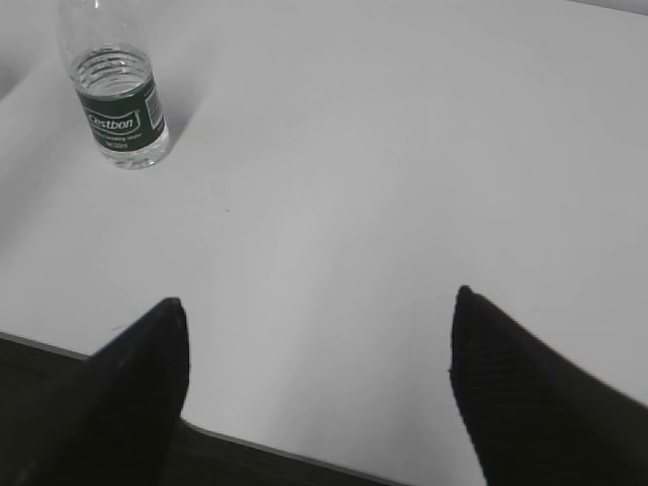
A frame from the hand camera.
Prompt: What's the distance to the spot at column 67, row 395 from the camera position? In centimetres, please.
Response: It's 7.8 centimetres away.

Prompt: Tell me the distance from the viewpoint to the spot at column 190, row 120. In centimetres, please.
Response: It's about 46.6 centimetres away.

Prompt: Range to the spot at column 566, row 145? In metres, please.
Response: Depth: 0.477 metres.

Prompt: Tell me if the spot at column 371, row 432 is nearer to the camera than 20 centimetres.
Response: no

